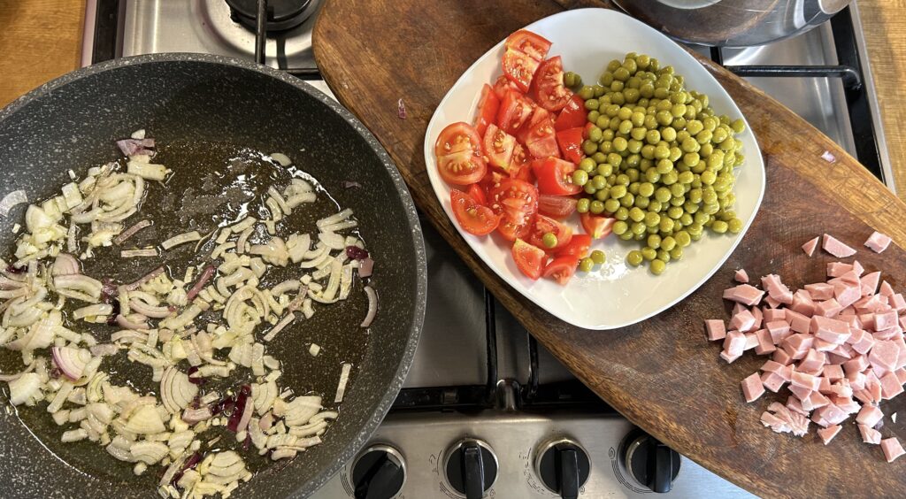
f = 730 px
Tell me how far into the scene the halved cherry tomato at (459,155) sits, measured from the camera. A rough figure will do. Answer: 21 inches
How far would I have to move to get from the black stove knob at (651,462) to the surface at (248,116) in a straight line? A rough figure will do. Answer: 16 inches
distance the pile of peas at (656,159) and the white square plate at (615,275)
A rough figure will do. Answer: 4 inches
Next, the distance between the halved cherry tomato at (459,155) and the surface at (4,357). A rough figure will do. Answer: 14 inches
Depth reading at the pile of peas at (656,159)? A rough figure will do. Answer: 22 inches
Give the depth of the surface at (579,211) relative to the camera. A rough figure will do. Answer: 22 inches
